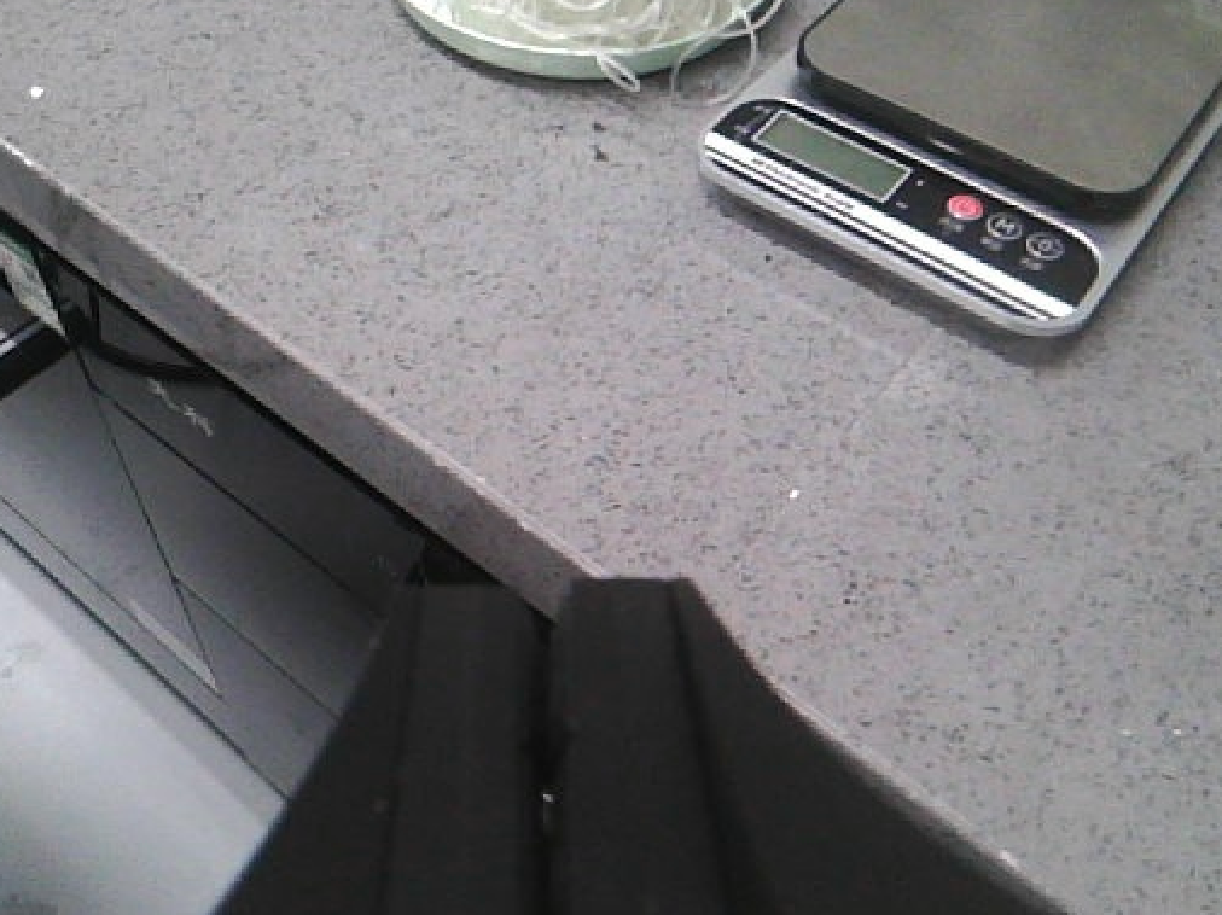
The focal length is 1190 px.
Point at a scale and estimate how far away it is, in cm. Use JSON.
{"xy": [993, 114], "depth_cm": 42.8}
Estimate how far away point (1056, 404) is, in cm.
38.7
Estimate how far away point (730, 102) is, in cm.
45.3
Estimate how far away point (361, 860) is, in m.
0.074
